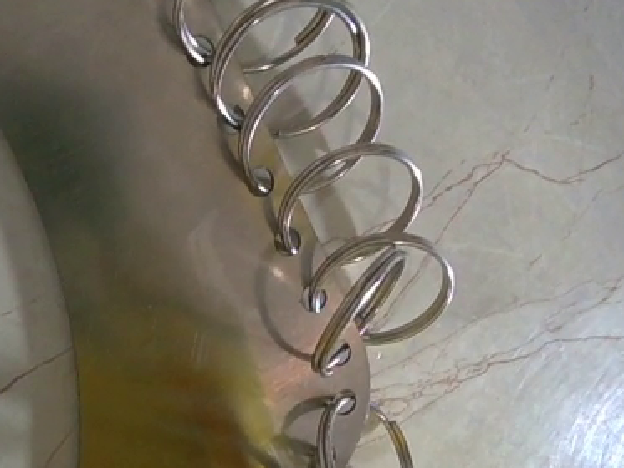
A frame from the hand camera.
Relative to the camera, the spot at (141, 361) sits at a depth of 9.4 cm.
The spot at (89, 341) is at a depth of 9.0 cm.
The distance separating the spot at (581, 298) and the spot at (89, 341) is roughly 9.3 cm.
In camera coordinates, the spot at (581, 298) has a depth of 13.1 cm.
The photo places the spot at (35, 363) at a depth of 8.8 cm.
